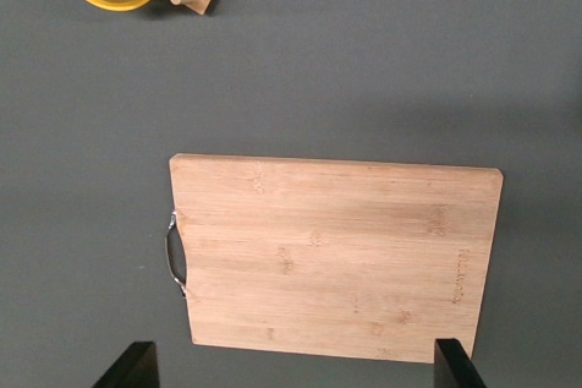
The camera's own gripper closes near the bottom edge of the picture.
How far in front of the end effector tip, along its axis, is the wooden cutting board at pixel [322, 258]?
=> 33.8 cm
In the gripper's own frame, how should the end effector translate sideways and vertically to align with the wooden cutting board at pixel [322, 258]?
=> right by 0.4 cm, down by 3.9 cm
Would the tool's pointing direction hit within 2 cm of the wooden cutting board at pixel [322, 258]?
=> no
